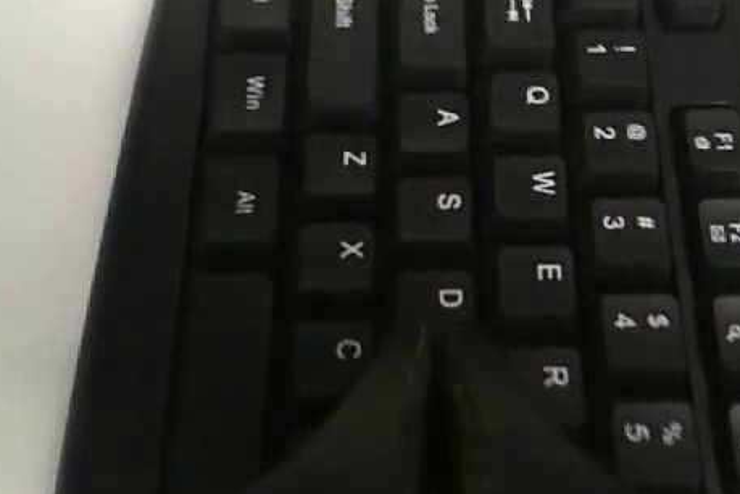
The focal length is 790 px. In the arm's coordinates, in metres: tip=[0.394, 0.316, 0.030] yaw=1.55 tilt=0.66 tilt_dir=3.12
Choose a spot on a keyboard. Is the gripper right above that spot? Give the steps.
Keyboard: at (532, 141)
Spot straight below the gripper: (432, 423)
Offset right in the picture ≈ 0.020 m
Offset up in the picture ≈ 0.055 m
Picture right, in the arm's axes = (cos(yaw), sin(yaw)) = (cos(1.55), sin(1.55)) = (0.021, 1.000)
Picture up, in the arm's axes = (-sin(yaw), cos(yaw)) = (-1.000, 0.021)
Move = offset right × picture right + offset up × picture up = 0.020 × (0.021, 1.000) + 0.055 × (-1.000, 0.021) = (-0.055, 0.021) m
Goal = tip + move = (0.394, 0.316) + (-0.055, 0.021) = (0.339, 0.337) m
Length of the move = √((-0.055)² + 0.021²) = 0.059 m
Lined up (within 0.02 m)? 0.059 ≥ 0.02, so no
